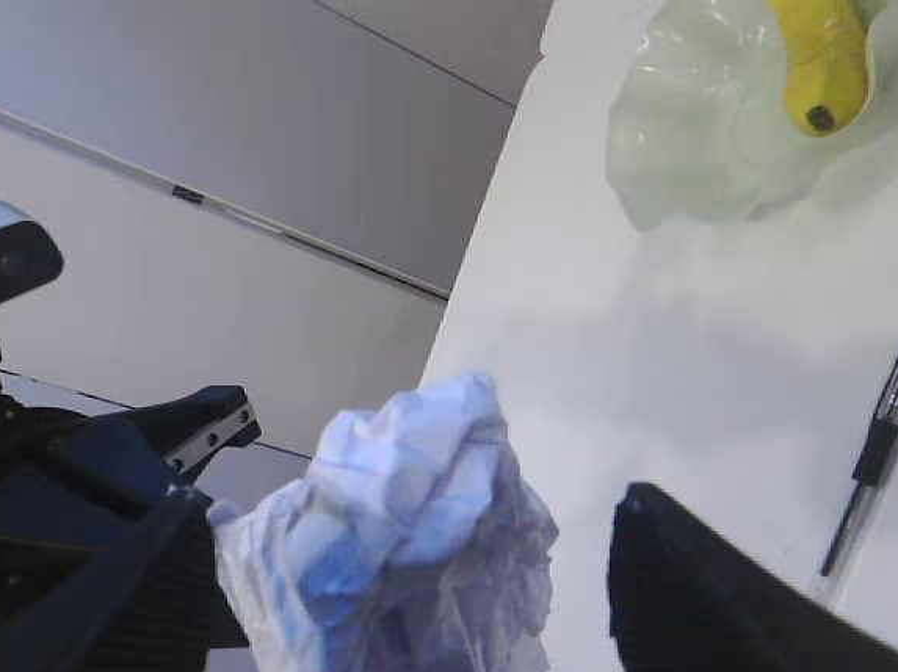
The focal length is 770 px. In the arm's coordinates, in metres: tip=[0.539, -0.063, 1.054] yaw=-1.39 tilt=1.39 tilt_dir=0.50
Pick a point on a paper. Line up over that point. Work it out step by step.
Paper: at (411, 549)
Going straight down, the gripper lands at: (406, 510)
Offset right in the picture ~ 0.000 m
Offset up in the picture ~ -0.007 m
Picture right, in the arm's axes = (cos(yaw), sin(yaw)) = (cos(-1.39), sin(-1.39)) = (0.180, -0.984)
Picture up, in the arm's axes = (-sin(yaw), cos(yaw)) = (0.984, 0.180)
Move = offset right * picture right + offset up * picture up = 0.000 * (0.180, -0.984) + (-0.007) * (0.984, 0.180) = (-0.007, -0.001) m
Goal = tip + move = (0.539, -0.063) + (-0.007, -0.001) = (0.532, -0.064) m
Length of the move = sqrt((-0.007)**2 + (-0.001)**2) = 0.007 m
Lined up before the move (within 0.02 m)? 0.007 < 0.02, so yes
